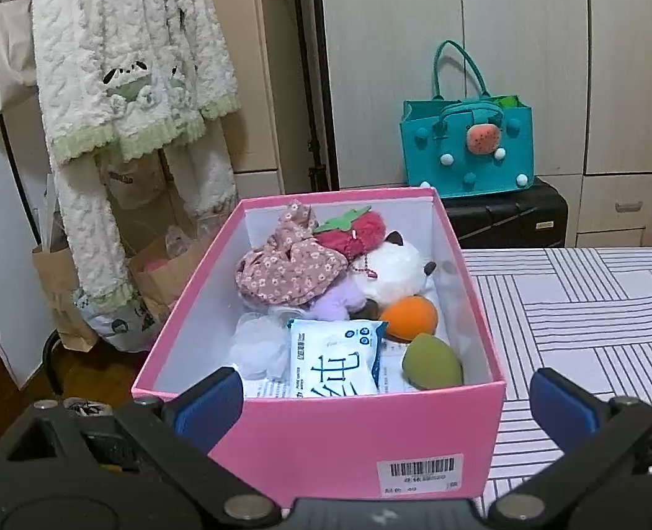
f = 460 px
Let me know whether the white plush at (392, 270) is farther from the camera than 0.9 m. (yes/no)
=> No
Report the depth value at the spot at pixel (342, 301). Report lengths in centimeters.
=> 40.0 cm
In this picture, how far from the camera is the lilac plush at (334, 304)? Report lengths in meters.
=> 0.399 m
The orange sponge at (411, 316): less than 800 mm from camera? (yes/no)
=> Yes
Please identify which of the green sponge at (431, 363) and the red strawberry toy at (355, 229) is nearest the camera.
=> The green sponge
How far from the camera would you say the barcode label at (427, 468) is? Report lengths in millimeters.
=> 244 mm
